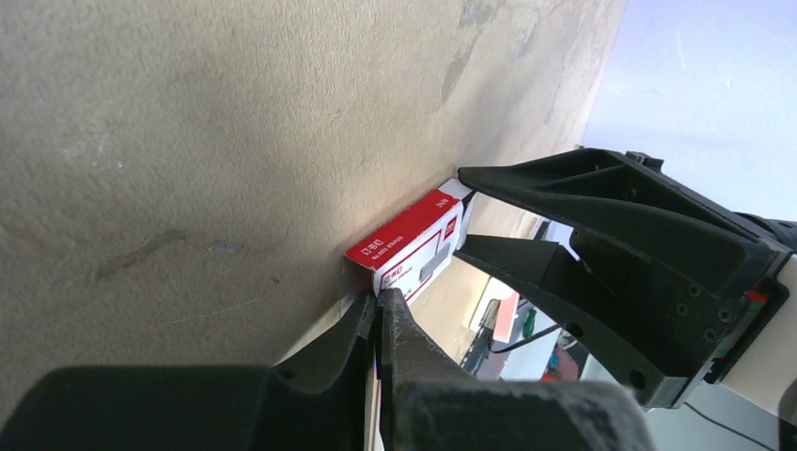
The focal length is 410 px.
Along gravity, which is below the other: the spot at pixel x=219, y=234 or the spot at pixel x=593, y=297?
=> The spot at pixel x=219, y=234
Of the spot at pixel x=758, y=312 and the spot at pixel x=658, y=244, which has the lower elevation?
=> The spot at pixel x=658, y=244
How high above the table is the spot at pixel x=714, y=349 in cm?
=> Roughly 12.8 cm
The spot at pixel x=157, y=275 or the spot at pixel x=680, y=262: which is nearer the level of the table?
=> The spot at pixel x=157, y=275
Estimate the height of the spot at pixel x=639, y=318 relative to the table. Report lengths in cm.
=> Roughly 10.5 cm
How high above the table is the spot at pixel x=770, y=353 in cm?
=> Roughly 14.3 cm
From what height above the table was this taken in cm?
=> Roughly 6.9 cm
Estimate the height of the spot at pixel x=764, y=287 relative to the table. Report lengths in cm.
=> Roughly 13.2 cm
